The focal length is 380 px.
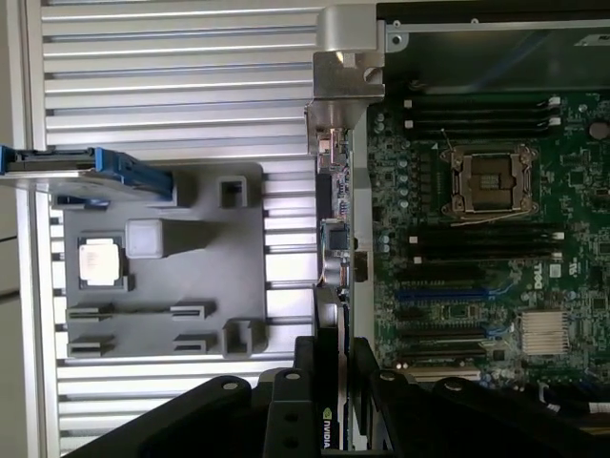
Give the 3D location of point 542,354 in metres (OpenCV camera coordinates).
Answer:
(0.245, 0.126, 0.386)

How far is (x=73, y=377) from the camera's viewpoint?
41.8cm

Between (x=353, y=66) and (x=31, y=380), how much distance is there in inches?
18.95

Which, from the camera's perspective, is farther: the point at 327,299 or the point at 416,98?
the point at 416,98

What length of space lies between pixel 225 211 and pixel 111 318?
0.559ft

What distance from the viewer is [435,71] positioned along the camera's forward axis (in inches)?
13.05

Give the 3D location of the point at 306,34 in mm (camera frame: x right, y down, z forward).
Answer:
(1, -215, 407)

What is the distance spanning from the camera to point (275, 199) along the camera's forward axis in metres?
0.411

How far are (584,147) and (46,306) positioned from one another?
1.983ft

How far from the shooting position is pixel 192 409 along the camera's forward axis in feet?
0.311

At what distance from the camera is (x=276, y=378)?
4.44 inches

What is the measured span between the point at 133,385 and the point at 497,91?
19.74 inches

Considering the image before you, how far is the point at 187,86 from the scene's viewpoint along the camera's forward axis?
1.345ft

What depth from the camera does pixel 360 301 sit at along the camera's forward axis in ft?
0.794

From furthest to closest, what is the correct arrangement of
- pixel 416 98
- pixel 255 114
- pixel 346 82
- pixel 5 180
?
pixel 255 114
pixel 416 98
pixel 5 180
pixel 346 82

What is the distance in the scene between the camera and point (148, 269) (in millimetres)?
407

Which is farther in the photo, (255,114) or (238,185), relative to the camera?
(255,114)
